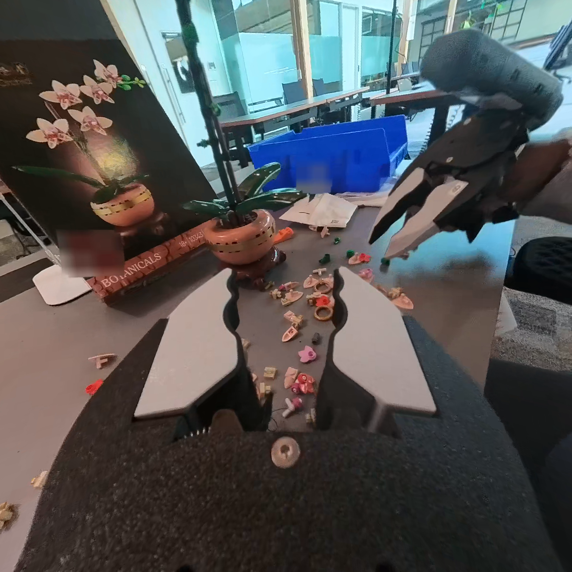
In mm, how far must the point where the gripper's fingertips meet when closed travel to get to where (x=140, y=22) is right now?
5710

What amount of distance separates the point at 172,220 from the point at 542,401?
459 mm

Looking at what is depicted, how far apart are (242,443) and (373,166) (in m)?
0.475

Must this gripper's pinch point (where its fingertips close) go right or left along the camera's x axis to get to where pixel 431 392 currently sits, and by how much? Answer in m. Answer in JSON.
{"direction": "right", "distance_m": 0.039}

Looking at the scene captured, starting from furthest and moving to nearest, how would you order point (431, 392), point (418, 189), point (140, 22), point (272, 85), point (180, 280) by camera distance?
point (272, 85) → point (140, 22) → point (180, 280) → point (418, 189) → point (431, 392)

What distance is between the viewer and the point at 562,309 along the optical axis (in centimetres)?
98.8

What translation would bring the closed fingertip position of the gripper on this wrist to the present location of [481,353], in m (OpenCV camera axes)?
(0.145, 0.059, 0.034)

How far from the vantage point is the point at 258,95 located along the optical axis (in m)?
4.820

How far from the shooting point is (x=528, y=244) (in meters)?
0.317

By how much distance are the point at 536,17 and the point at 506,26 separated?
1.269 feet

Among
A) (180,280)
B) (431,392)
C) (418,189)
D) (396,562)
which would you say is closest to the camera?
(396,562)

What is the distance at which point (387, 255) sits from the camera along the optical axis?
0.832 ft

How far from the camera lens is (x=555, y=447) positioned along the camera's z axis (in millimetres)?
207

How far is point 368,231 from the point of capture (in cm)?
35.1

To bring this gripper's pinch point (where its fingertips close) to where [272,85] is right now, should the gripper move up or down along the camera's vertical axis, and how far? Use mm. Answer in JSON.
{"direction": "up", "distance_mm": 4089}

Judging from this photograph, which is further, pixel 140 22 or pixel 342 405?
pixel 140 22

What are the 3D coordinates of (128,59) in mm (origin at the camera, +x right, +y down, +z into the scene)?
(-196, -282, 299)

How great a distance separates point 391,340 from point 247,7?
643.1 centimetres

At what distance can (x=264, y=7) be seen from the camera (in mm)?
4268

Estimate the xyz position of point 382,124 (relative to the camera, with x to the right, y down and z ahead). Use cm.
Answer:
(21.8, -36.5, 54.1)

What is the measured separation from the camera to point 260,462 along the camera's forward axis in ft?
0.158

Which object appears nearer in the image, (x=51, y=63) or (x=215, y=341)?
(x=215, y=341)

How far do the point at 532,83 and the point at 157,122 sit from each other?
1.239ft

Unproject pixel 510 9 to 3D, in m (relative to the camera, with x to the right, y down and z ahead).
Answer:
(3.812, -4.698, 4.080)

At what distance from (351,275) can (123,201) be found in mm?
288

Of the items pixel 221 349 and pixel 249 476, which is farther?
pixel 221 349

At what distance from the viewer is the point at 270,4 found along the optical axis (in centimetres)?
427.8
